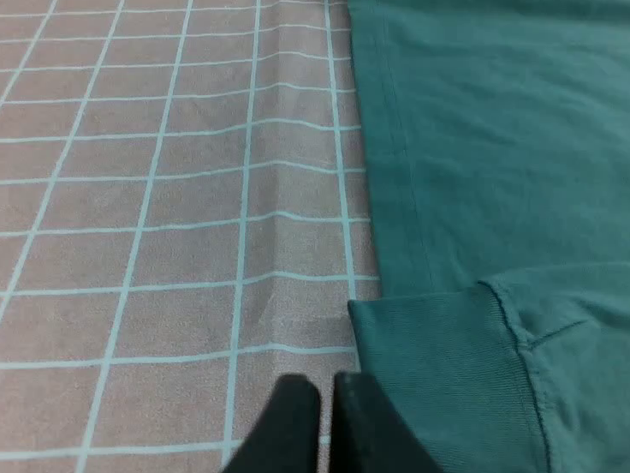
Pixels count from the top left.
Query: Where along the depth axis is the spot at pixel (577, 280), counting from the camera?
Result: 12.5 inches
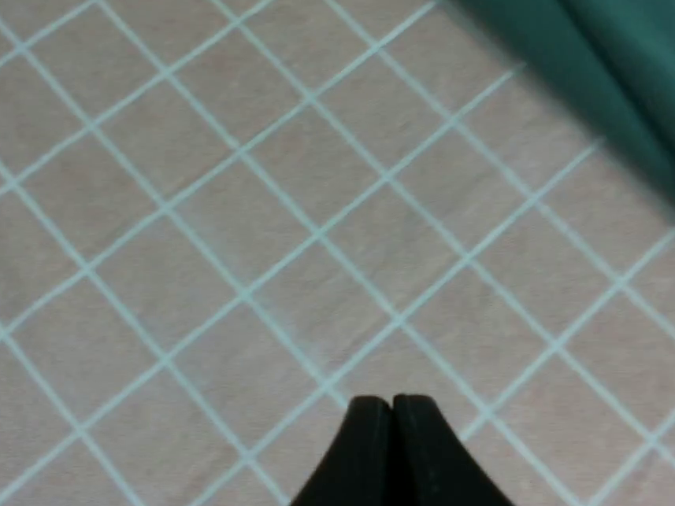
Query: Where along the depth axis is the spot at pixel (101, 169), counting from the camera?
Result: 11.9 inches
